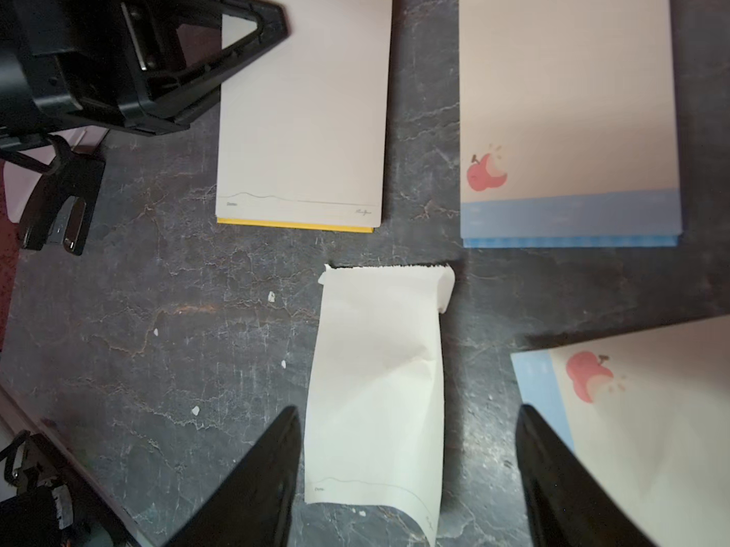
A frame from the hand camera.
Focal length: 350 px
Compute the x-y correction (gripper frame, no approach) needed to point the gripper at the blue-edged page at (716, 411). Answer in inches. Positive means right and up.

(4.7, -1.2)

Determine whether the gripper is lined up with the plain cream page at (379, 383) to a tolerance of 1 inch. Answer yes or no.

No.

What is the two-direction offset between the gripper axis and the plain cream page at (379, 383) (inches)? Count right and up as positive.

(-0.6, -3.0)

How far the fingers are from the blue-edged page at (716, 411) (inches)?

5.0

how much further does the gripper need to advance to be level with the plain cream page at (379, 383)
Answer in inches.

3.2

